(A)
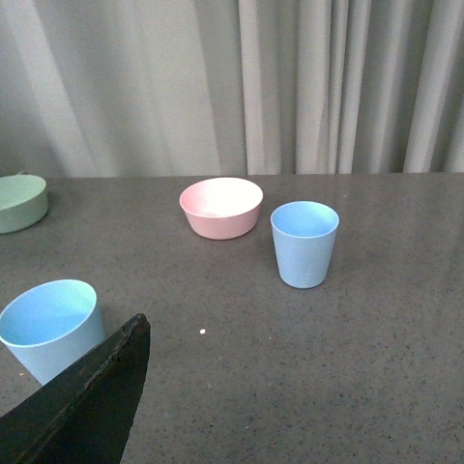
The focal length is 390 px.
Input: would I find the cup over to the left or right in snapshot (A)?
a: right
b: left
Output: b
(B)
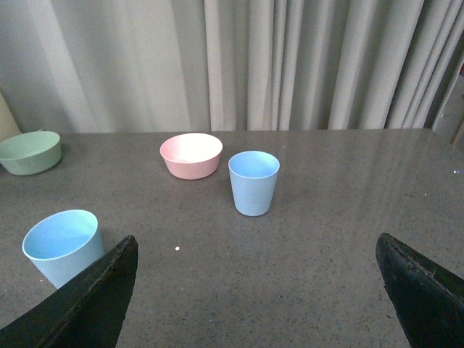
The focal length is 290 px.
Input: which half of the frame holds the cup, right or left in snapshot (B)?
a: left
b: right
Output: a
